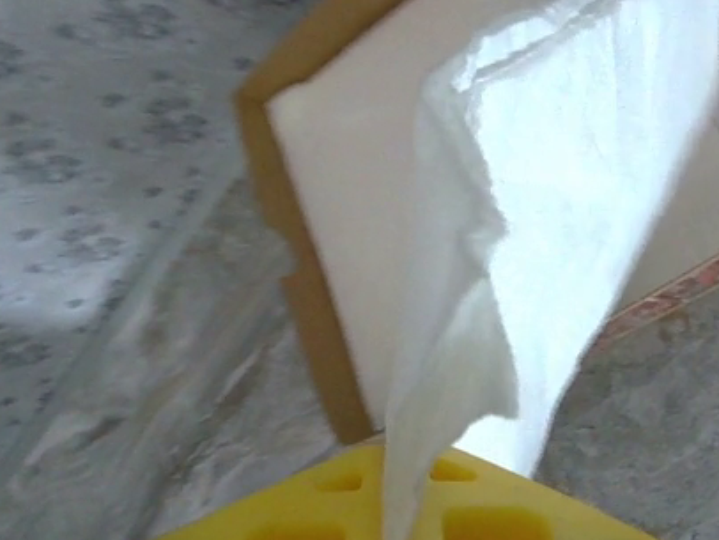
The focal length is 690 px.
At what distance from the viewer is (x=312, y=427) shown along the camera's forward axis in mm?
401

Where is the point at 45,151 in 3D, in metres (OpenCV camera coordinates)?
(-0.196, -0.074, 0.432)

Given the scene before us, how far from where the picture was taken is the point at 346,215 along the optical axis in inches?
14.36

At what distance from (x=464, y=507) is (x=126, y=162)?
44.2 centimetres

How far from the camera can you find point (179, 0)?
1.323ft

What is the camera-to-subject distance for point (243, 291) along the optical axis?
1.478ft

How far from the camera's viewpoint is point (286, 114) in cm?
39.7

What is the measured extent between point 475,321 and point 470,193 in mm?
15

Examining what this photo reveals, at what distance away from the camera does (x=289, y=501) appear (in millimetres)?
77

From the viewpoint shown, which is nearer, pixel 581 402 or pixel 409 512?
pixel 409 512

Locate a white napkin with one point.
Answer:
[562, 234]

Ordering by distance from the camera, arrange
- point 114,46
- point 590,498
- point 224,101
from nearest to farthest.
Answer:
point 590,498 < point 114,46 < point 224,101

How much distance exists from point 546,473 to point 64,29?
34.2 cm

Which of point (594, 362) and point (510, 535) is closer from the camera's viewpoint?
point (510, 535)

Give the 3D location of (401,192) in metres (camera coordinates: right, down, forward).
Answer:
(0.021, -0.040, 0.347)

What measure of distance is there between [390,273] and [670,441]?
14.4 centimetres

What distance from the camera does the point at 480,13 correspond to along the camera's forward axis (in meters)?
0.330

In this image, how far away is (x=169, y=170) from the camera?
494mm
